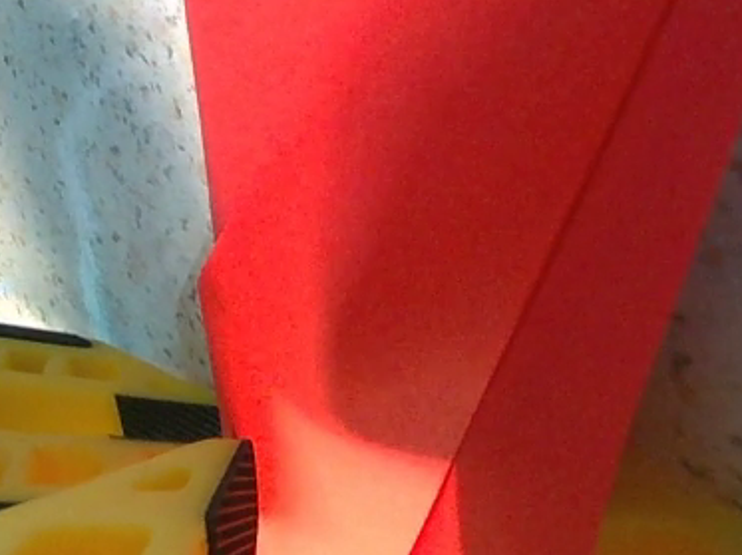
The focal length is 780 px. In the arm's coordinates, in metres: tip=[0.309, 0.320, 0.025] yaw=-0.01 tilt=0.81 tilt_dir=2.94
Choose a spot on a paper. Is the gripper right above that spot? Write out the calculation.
Paper: pixel (504, 102)
Spot straight below the gripper: (407, 445)
Gap right in the image ≈ 0.013 m
Gap up in the image ≈ 0.046 m
Image right, in the arm's axes = (cos(yaw), sin(yaw)) = (cos(-0.01), sin(-0.01)) = (1.000, -0.010)
Image up, in the arm's axes = (-sin(yaw), cos(yaw)) = (0.010, 1.000)
Move = gap right × image right + gap up × image up = 0.013 × (1.000, -0.010) + 0.046 × (0.010, 1.000) = (0.013, 0.046) m
New position = tip + move = (0.309, 0.320) + (0.013, 0.046) = (0.322, 0.366) m
Length of the move = √(0.013² + 0.046²) = 0.048 m
Lined up (within 0.02 m)? 0.048 ≥ 0.02, so no
